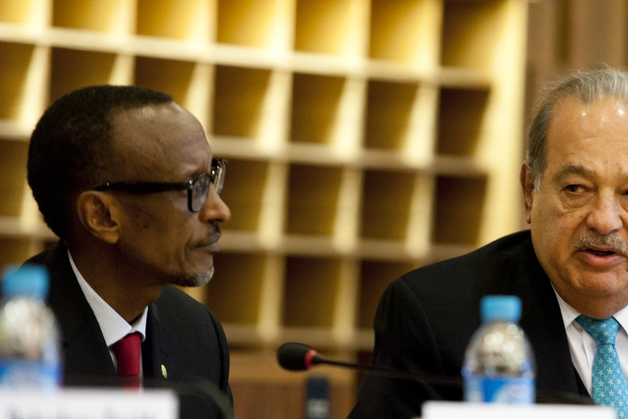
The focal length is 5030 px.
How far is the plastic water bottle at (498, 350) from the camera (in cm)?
425.5
